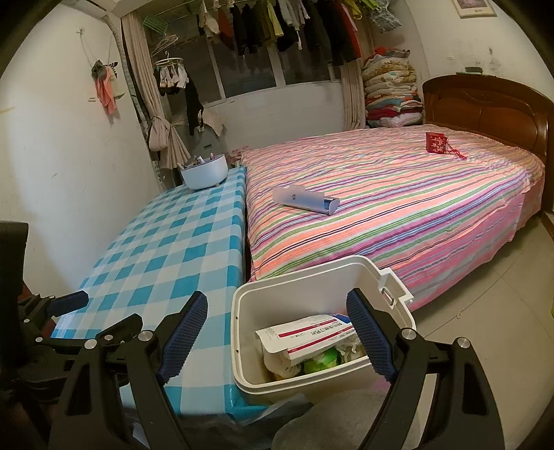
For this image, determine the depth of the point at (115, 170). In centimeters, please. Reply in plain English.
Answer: In camera coordinates, the point at (115, 170) has a depth of 100.4 cm.
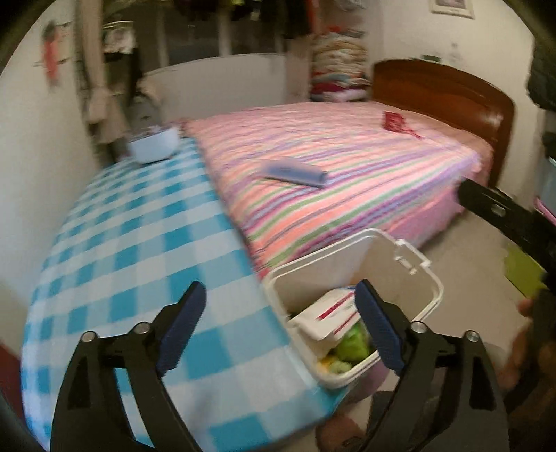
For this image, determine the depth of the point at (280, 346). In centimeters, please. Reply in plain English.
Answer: In camera coordinates, the point at (280, 346) has a depth of 20.5 cm.
